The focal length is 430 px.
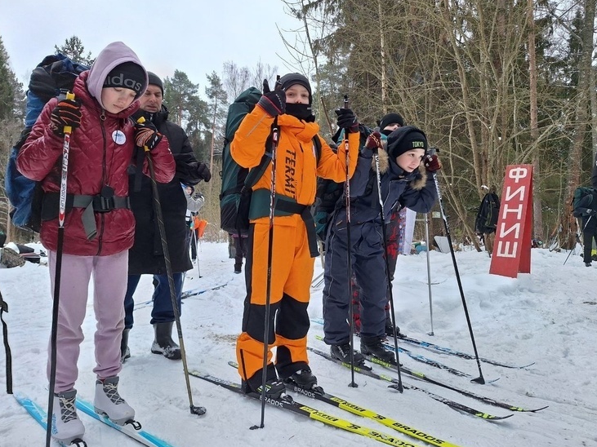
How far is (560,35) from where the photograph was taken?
50.4 feet

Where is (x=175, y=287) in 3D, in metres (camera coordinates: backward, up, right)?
(-3.55, -0.53, -1.02)

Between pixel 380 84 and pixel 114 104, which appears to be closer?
pixel 114 104

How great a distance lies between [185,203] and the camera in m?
3.45

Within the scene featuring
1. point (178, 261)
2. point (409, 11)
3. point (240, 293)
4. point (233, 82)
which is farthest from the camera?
point (233, 82)

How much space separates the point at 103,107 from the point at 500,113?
10.4 m

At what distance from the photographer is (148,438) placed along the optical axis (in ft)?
6.92

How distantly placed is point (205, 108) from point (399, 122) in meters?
31.9

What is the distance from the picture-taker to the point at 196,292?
274 inches

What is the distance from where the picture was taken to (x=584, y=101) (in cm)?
1031

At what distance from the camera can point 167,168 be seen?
2636 millimetres

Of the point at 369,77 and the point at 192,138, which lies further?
the point at 192,138

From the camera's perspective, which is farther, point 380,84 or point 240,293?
point 380,84

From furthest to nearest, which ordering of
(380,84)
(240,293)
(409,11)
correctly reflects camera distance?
1. (380,84)
2. (409,11)
3. (240,293)

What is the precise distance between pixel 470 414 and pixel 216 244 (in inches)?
774

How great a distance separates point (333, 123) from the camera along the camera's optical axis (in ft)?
34.8

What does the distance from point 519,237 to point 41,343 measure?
21.3 ft

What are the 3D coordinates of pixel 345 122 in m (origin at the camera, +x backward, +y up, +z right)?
(-3.06, 0.72, 0.33)

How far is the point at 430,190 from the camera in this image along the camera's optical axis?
12.8 ft

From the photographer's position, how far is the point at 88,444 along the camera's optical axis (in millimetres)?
2090

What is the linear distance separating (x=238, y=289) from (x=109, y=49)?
17.4 ft

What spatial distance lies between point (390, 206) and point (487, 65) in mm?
7617

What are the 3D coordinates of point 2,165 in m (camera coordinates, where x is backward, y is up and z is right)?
(-23.93, 3.24, -16.67)
